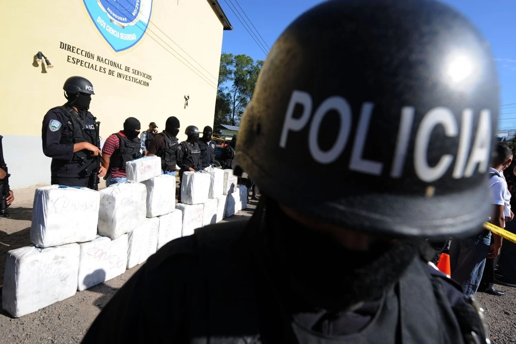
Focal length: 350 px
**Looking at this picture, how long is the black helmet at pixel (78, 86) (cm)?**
26.4cm

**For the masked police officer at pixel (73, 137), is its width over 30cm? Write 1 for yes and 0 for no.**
1

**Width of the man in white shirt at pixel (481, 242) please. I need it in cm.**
43.3cm

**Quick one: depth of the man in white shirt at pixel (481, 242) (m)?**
3.147m

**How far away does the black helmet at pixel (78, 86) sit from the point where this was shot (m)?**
3.239m

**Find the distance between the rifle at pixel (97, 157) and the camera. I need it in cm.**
357.4cm

